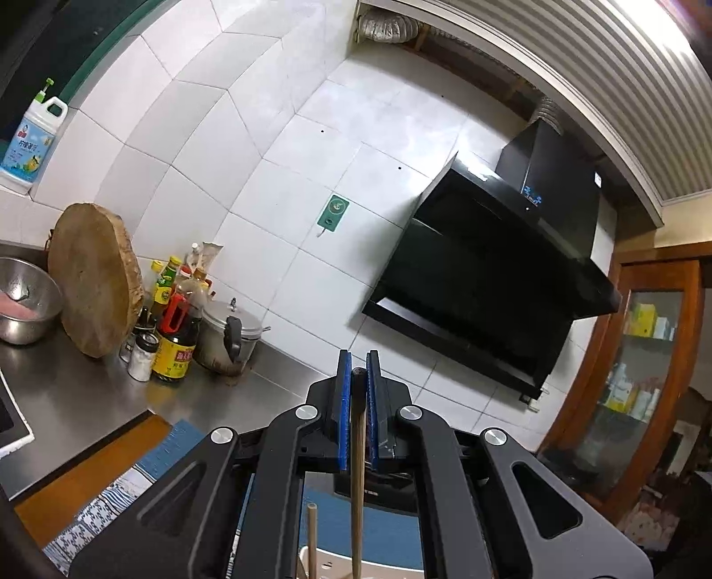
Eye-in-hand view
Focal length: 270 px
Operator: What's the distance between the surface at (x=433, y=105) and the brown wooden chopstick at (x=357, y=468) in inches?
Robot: 53.0 inches
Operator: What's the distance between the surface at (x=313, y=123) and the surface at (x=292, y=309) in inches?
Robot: 30.0 inches
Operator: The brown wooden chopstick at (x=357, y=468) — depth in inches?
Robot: 4.5 inches
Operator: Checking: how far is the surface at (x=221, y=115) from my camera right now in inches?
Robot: 22.8 inches
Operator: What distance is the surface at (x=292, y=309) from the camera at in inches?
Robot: 38.1 inches
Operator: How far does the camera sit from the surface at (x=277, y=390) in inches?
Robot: 34.8 inches
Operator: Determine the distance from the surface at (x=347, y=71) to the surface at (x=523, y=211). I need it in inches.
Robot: 40.1 inches
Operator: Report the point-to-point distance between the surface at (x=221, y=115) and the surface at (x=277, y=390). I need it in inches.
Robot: 35.3 inches
